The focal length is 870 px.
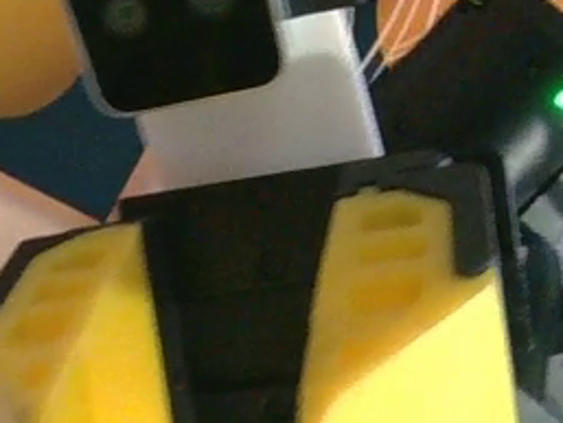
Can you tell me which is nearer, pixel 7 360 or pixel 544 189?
pixel 7 360

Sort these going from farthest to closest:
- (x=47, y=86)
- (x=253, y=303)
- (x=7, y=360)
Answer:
(x=47, y=86) > (x=253, y=303) > (x=7, y=360)

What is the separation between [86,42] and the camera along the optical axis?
178mm

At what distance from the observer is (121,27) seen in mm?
177

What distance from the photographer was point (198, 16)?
17.6cm

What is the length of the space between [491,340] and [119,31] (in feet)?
0.327

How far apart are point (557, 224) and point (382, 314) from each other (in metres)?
0.170

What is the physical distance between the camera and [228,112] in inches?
7.44

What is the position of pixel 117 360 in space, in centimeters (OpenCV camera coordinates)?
(-2.7, 2.5, 14.1)

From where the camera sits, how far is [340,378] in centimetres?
10.8

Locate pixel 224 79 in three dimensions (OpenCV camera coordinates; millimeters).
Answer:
(-12, -27, 182)

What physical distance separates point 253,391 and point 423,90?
4.36 inches

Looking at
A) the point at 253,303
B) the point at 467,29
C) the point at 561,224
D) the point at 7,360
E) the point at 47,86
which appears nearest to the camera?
the point at 7,360

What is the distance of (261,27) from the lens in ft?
0.579

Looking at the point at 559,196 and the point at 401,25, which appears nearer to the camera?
the point at 559,196

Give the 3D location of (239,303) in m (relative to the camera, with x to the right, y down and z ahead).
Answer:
(-0.009, 0.020, 0.186)

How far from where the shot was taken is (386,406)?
0.110 m

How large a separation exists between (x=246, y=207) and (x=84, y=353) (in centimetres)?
6.5

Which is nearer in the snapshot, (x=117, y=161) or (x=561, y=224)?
(x=561, y=224)

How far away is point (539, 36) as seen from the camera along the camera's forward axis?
0.243 meters

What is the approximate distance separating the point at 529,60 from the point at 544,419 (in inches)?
4.17

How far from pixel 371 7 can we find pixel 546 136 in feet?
1.357

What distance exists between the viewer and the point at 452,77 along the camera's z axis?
0.824ft
